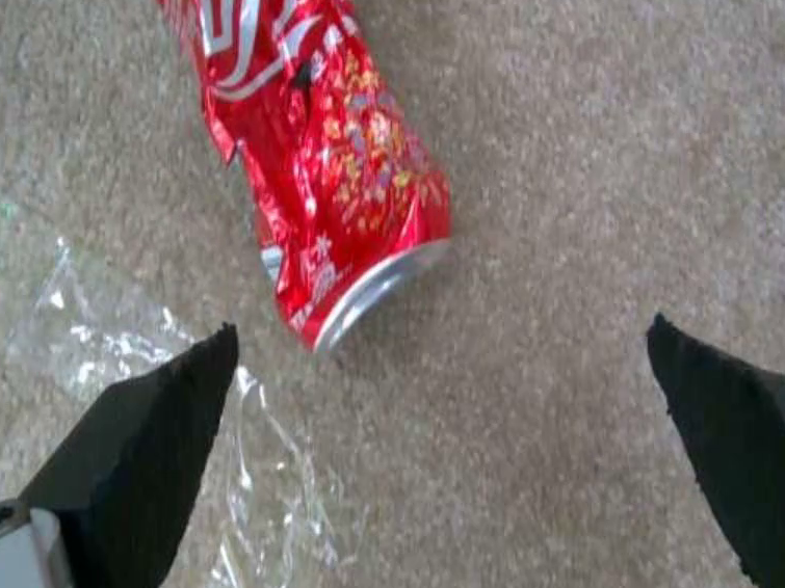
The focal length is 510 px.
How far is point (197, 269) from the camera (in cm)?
20.3
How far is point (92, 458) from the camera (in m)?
0.078
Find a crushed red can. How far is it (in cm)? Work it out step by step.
Location: (350, 192)
Opposite edges: (241, 158), (392, 98)
Apparent size = sqrt((392 - 241)^2 + (158 - 98)^2) = 162 px
Physical size ≈ 5.3 cm
Depth = focal length * physical size / apparent size = 510 * 5.3 / 162 = 16.7 cm
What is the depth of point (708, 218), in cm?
19.6
